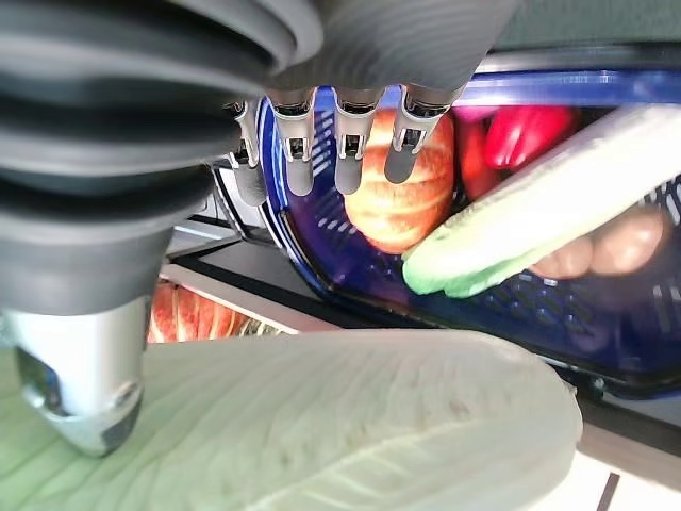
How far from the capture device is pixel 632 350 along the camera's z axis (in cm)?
35.6

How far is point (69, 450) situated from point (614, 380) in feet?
1.500

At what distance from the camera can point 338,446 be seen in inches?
4.04

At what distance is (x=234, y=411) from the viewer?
0.102 m

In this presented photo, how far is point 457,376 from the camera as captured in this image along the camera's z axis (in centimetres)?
13.7

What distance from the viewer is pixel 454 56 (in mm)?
77

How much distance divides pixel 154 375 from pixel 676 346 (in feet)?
1.479

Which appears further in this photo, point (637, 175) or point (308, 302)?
point (308, 302)

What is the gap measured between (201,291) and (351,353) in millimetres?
491

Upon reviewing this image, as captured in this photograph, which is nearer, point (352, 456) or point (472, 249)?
point (352, 456)

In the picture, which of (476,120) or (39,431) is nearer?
(39,431)

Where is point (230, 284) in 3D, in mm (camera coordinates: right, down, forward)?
(-163, 25, 584)

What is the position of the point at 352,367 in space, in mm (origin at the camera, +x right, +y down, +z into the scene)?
(11, 37, 127)

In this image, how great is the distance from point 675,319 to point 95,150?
48.6 centimetres

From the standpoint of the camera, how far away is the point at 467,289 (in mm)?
412

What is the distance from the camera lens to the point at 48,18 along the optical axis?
0.115 feet

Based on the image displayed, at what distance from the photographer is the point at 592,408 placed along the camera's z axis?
334mm

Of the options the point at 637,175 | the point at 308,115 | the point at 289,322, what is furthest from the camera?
the point at 289,322

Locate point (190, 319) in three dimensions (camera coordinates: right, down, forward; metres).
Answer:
(-0.223, 0.083, 0.565)

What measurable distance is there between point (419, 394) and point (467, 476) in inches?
1.16

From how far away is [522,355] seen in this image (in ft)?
0.486

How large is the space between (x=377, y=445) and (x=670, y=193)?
46.0 cm

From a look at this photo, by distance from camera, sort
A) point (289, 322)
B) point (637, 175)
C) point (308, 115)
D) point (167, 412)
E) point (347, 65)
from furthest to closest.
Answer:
point (289, 322), point (637, 175), point (308, 115), point (167, 412), point (347, 65)
